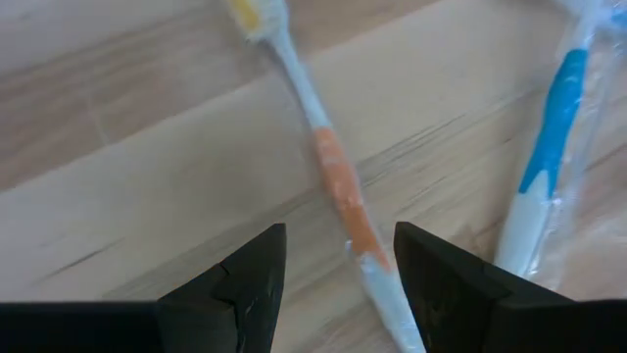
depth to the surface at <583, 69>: 12.7 cm
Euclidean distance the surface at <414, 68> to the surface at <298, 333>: 11.5 cm
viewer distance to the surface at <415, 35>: 12.4 cm
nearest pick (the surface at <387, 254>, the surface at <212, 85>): the surface at <212, 85>
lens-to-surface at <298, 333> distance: 12.7 cm
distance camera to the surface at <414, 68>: 12.5 cm
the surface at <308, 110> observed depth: 11.7 cm
